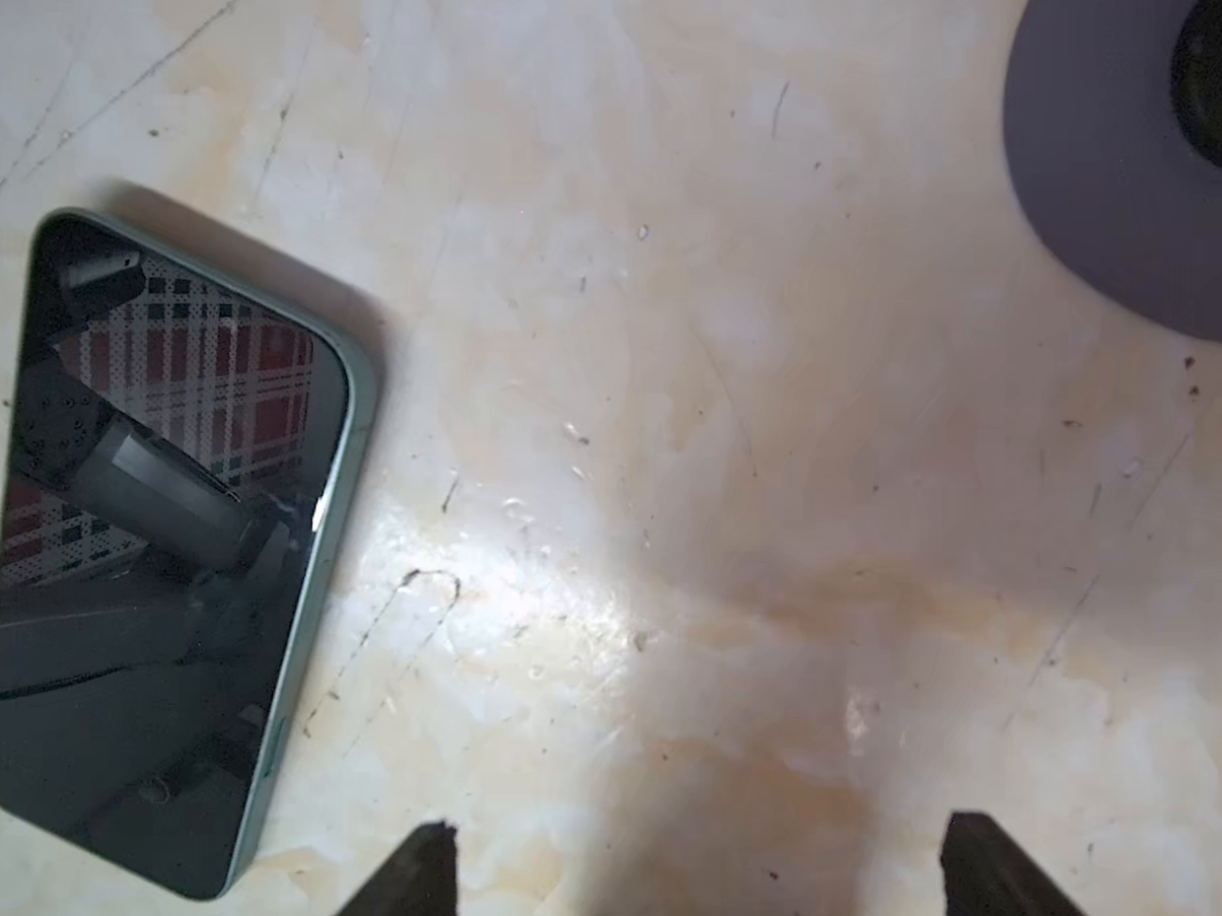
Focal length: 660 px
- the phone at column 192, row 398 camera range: 13.8 cm
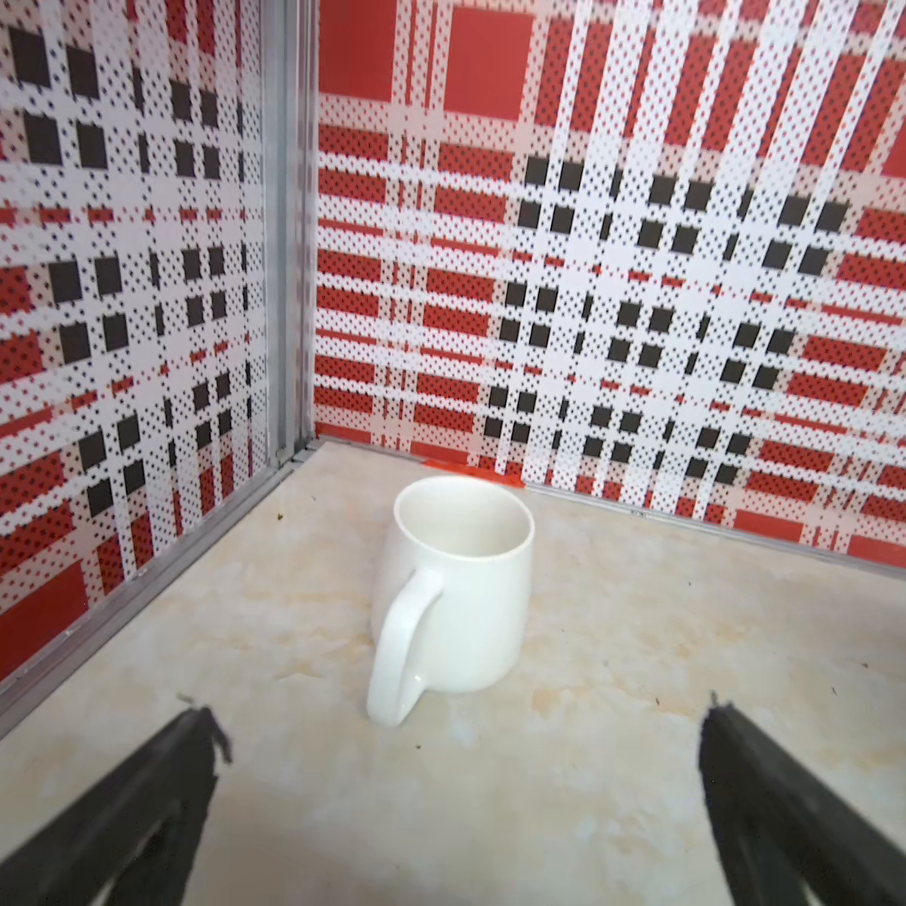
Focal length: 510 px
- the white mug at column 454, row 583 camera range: 25.1 cm
